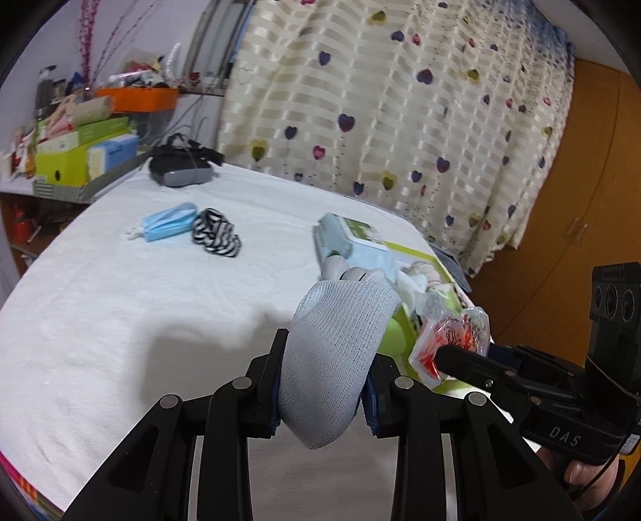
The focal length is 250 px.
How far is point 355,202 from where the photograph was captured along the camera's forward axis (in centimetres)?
65.4

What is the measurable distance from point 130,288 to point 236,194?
31.6 centimetres

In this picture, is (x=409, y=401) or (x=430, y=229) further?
(x=430, y=229)

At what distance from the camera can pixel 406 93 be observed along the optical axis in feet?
2.07

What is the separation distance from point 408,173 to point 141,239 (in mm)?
834

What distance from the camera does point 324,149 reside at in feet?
2.48

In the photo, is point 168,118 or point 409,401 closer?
point 409,401

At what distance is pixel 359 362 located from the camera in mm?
82

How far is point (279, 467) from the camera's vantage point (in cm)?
14.5

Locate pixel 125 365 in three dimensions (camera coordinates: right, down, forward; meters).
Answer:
(-0.172, 0.083, 0.157)

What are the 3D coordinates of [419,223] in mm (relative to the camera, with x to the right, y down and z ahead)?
(433, -211, 1003)

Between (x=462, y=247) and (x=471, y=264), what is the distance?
9.3cm

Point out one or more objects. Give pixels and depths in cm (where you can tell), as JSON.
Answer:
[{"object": "green-rimmed tray", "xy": [421, 251]}, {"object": "white bed", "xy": [120, 313], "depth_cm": 19.1}, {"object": "grey glove", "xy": [335, 353], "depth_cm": 8.3}]

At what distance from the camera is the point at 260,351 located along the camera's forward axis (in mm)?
229

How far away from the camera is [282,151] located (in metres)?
0.70

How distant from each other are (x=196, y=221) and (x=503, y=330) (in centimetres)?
120.7

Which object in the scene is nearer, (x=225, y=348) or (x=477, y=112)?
(x=225, y=348)

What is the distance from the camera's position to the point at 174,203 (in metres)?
0.38
